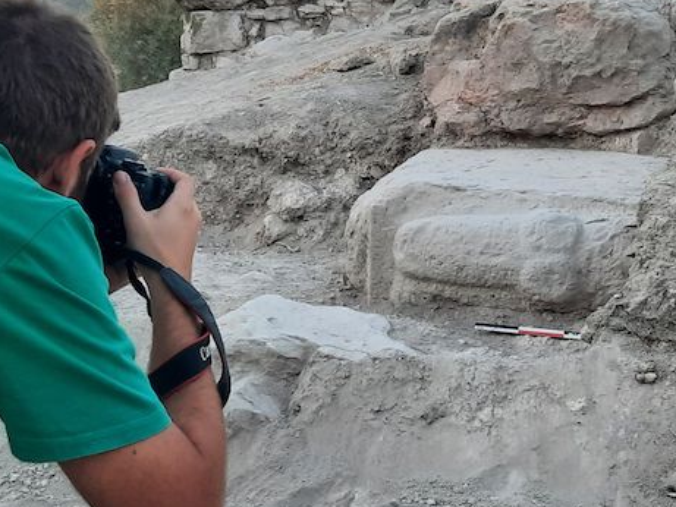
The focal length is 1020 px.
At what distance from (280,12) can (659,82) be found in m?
8.20

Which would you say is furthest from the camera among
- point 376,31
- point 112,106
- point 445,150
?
point 376,31

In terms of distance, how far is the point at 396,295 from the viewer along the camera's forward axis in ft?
13.0

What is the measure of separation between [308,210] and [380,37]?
7.72 feet

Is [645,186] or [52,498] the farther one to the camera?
[645,186]

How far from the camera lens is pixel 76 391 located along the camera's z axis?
123 cm

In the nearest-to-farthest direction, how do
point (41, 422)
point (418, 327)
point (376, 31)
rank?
point (41, 422) → point (418, 327) → point (376, 31)

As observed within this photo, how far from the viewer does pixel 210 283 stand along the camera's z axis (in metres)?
4.42

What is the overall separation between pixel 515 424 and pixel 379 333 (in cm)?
67

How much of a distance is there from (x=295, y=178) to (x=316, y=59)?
2123 millimetres

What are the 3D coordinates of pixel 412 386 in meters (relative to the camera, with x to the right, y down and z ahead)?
(0.24, 0.42, 3.25)

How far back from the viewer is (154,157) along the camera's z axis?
19.2 feet

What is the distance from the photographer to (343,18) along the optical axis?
39.6 feet

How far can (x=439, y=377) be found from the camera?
3.26m

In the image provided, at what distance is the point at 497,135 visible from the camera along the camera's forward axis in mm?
4996

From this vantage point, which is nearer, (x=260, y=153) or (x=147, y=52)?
(x=260, y=153)

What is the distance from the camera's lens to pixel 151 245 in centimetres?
161

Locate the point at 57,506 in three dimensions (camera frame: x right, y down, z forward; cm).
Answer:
(-84, 76, 314)

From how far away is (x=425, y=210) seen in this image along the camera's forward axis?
4.03 meters

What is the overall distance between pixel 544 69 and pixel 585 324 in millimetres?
1793

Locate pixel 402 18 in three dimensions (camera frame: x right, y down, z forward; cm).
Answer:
(51, -186, 799)

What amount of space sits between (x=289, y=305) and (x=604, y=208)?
1.20m

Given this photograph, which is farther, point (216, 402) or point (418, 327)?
point (418, 327)
